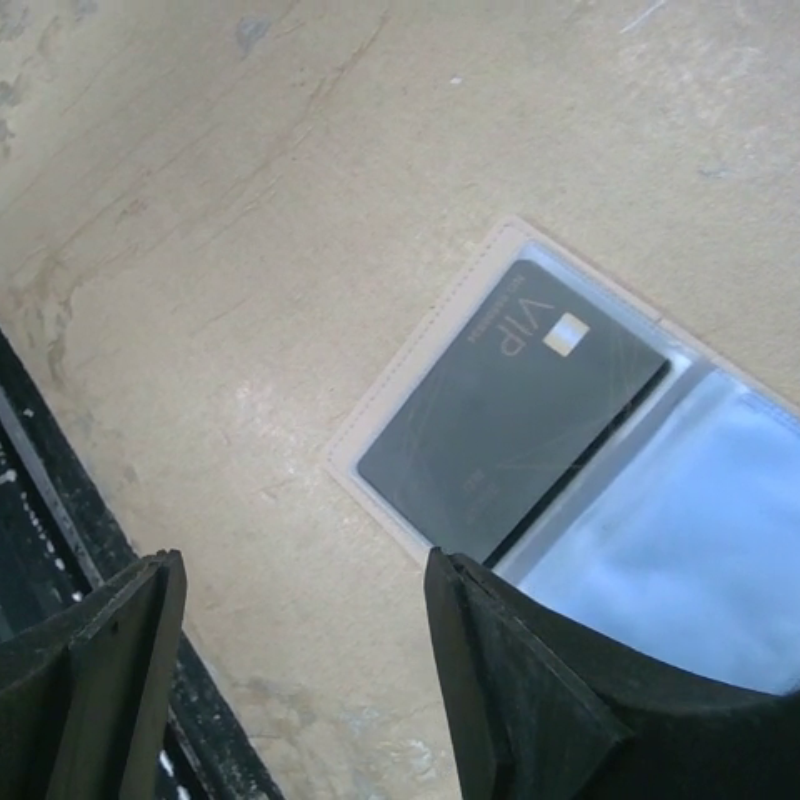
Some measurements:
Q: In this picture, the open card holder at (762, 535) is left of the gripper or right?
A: right
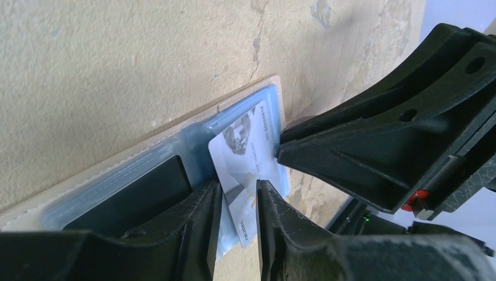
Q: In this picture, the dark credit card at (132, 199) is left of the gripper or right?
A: left
